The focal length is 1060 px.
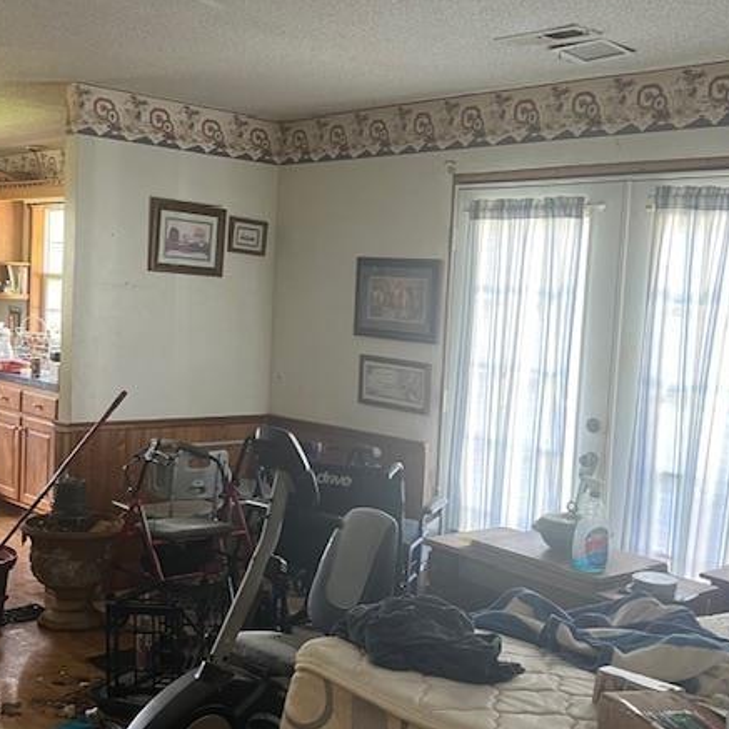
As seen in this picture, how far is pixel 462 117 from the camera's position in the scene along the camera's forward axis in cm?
528

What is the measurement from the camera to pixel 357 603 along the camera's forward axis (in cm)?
332

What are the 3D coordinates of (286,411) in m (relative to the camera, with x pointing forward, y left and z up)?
(6.33, 0.47, -0.28)

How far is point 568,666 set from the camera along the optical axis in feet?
7.77

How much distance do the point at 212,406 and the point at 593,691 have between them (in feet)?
13.9

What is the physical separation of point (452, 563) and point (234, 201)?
2886mm

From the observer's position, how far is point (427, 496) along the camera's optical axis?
5.43 metres

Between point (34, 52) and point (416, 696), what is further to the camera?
point (34, 52)

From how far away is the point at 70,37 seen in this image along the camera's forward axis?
4.32 meters

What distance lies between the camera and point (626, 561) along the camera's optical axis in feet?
12.8

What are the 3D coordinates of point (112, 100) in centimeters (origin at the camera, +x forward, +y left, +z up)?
(548, 129, 135)

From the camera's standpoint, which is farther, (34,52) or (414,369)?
(414,369)

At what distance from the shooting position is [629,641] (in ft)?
8.08

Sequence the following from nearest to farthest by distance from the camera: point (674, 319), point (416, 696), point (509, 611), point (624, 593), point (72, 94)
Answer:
point (416, 696)
point (509, 611)
point (624, 593)
point (674, 319)
point (72, 94)

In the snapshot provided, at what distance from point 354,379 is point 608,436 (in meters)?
1.71

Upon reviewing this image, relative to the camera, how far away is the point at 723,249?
4214 millimetres

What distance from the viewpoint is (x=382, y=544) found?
132 inches

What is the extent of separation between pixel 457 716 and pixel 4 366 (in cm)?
567

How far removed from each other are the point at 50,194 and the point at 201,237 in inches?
86.4

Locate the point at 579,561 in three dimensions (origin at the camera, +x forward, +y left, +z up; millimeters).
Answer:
(3727, -763, -698)

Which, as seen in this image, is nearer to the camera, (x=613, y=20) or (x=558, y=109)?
(x=613, y=20)

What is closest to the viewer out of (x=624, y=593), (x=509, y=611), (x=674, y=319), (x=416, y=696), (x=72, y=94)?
(x=416, y=696)

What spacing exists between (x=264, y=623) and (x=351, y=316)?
6.70 ft
